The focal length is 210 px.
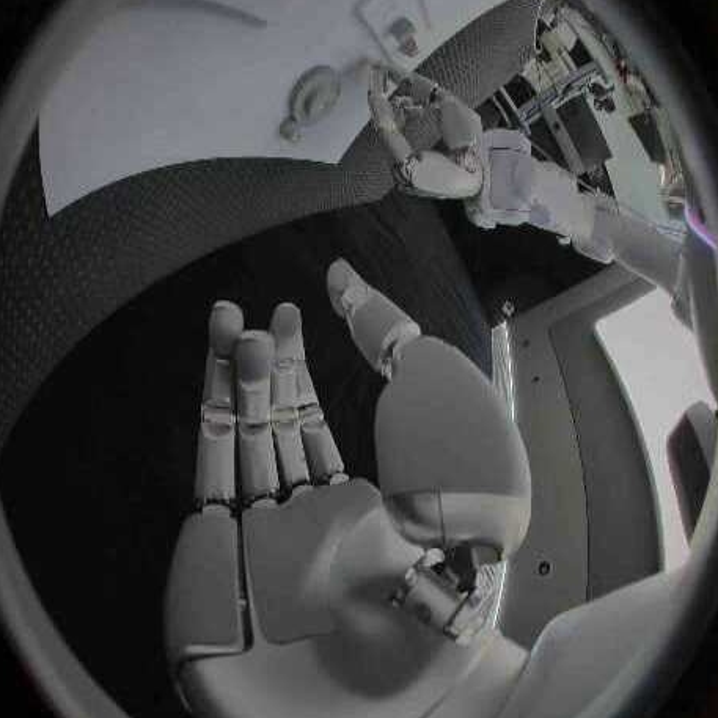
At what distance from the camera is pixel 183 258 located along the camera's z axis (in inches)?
8.15

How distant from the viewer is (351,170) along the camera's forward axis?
39.2 centimetres

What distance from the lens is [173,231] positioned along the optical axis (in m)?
0.16

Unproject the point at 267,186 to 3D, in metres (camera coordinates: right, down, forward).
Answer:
(-0.129, -0.200, 0.247)

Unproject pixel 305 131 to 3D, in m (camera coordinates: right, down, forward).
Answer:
(-0.063, -0.224, 0.195)

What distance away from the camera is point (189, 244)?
20.1cm

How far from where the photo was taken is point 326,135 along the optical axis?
0.23 m

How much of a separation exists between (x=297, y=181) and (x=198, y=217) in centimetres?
17.4

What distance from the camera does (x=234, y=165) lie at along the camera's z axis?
17.2 cm

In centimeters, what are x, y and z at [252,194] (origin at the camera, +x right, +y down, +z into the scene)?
(-14.6, -18.4, 23.4)

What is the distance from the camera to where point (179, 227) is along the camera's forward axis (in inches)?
6.60

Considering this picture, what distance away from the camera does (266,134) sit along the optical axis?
6.31 inches

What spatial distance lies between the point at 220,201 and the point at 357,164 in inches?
12.29

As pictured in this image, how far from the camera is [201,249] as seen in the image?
0.23 m
